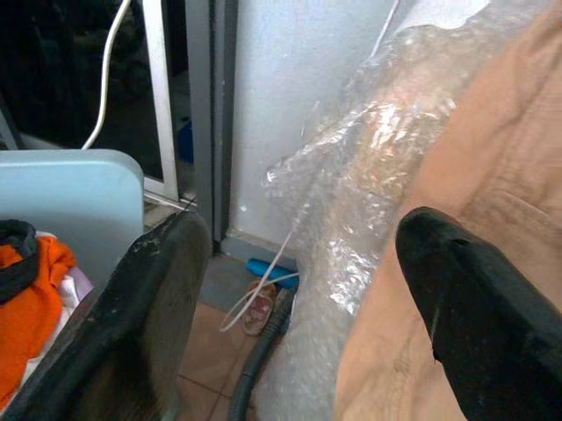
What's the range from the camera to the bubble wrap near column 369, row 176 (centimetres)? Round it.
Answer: 16 cm from the camera.
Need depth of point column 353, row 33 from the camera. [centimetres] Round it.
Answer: 61 cm.
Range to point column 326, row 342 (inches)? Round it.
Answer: 9 in, roughly.
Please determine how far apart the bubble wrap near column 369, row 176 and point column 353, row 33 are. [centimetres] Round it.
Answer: Roughly 55 cm.
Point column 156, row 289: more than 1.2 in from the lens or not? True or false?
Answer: True.
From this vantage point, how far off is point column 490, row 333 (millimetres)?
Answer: About 63 mm from the camera.
